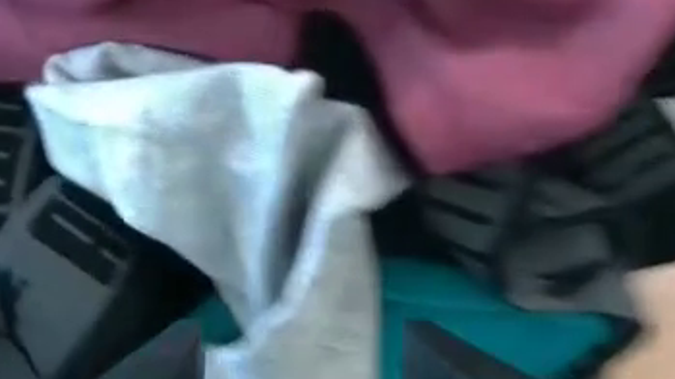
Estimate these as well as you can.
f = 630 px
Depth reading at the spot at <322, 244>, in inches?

5.0 in

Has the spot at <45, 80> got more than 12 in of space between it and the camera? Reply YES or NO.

NO

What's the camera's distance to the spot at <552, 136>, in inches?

5.3 in

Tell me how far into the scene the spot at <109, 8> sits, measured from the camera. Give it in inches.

5.3 in

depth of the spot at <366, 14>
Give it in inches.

5.2 in

